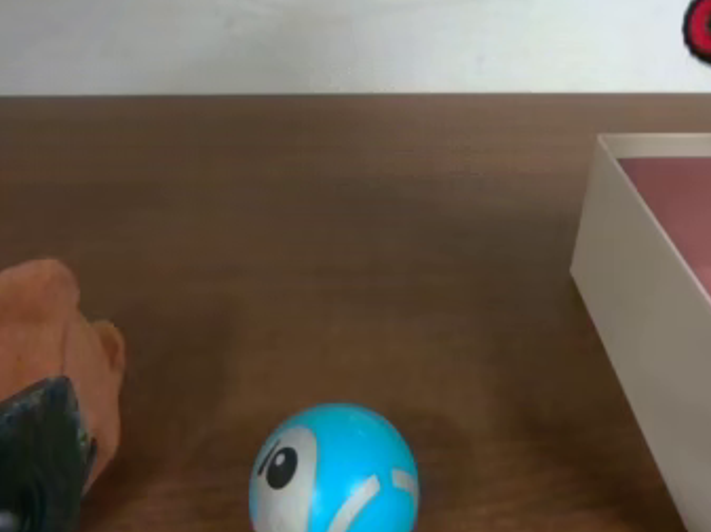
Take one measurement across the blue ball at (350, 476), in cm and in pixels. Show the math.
True size ≈ 5.5 cm
Edges: (252, 476), (416, 476)
Size in the image = 416 - 252 = 164 px
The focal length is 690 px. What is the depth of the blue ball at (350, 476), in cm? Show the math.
Depth = focal length * true size / size in the image = 690 * 5.5 / 164 = 23.1 cm
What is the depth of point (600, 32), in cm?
62.4
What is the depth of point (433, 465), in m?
0.289
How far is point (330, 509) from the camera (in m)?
0.214
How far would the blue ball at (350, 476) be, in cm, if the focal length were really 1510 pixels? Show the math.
Depth = focal length * true size / size in the image = 1510 * 5.5 / 164 = 50.6 cm
